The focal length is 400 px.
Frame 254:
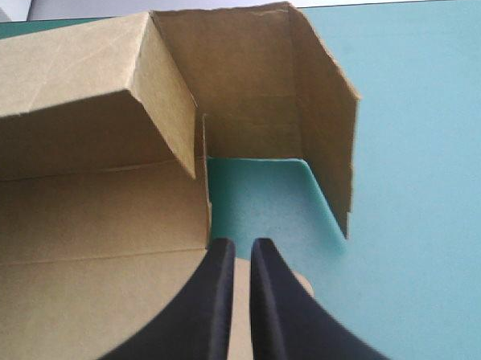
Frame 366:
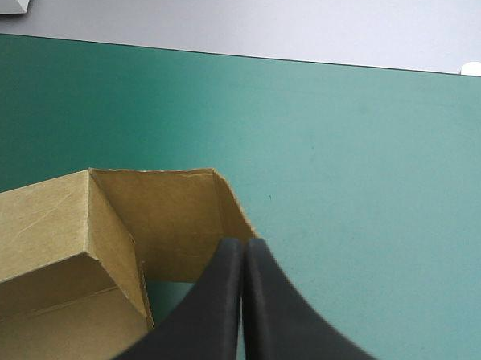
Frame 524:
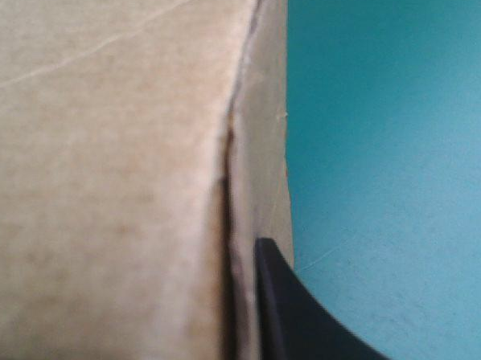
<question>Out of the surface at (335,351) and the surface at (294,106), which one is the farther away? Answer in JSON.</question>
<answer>{"estimate": "surface at (294,106)"}</answer>
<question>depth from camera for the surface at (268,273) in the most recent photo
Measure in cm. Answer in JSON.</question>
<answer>{"estimate_cm": 9.6}</answer>
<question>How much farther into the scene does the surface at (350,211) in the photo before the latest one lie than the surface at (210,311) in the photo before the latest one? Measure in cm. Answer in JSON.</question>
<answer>{"estimate_cm": 39.3}</answer>
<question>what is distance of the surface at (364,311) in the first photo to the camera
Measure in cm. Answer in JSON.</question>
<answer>{"estimate_cm": 35.5}</answer>
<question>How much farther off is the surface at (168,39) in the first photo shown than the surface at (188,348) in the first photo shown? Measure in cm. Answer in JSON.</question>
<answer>{"estimate_cm": 23.0}</answer>
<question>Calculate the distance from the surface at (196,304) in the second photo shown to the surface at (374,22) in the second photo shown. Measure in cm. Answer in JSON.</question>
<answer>{"estimate_cm": 70.5}</answer>
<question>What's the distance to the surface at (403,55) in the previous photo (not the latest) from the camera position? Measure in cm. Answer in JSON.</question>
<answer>{"estimate_cm": 64.6}</answer>
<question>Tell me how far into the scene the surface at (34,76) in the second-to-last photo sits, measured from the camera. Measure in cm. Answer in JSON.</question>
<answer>{"estimate_cm": 57.1}</answer>
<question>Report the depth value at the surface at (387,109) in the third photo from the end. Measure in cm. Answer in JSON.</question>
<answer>{"estimate_cm": 43.8}</answer>
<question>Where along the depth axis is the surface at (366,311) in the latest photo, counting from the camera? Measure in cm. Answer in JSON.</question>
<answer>{"estimate_cm": 21.5}</answer>
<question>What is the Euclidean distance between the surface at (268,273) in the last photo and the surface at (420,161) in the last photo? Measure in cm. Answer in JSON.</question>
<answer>{"estimate_cm": 18.8}</answer>
